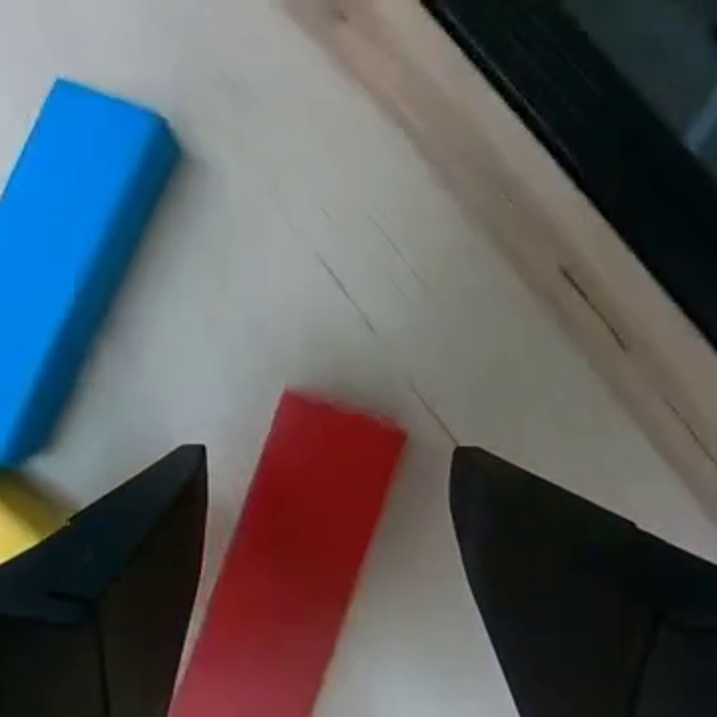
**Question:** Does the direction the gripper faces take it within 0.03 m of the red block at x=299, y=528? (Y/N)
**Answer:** Y

